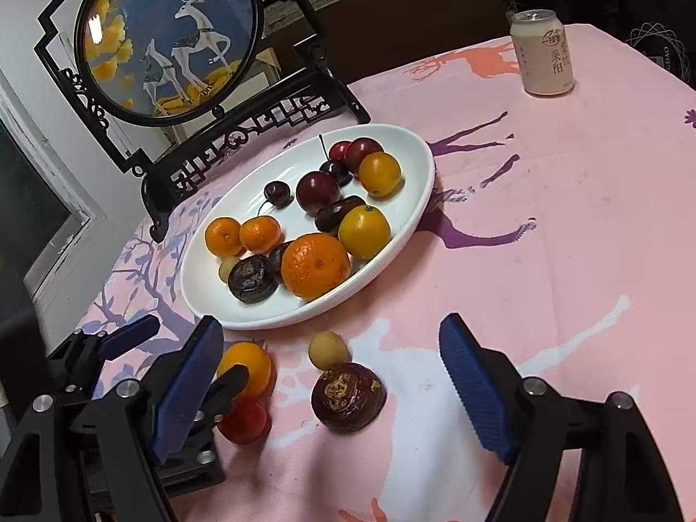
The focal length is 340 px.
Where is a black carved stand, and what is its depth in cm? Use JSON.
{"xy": [168, 33], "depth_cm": 39.1}
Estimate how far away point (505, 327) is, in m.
0.165
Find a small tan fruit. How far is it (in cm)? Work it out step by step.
Position in the image: (328, 349)
Opposite edges: (309, 358), (345, 342)
Apparent size = √((345 - 309)² + (358 - 342)²) = 39 px
Real size ≈ 2.4 cm
Distance from the camera = focal length · real size / apparent size = 340 · 2.4 / 39 = 20.9 cm
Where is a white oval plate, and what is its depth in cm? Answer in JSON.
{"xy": [414, 146], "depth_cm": 28.8}
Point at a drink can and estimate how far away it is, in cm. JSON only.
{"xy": [542, 50], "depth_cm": 25.9}
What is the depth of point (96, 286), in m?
1.105
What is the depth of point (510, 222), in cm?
21.2
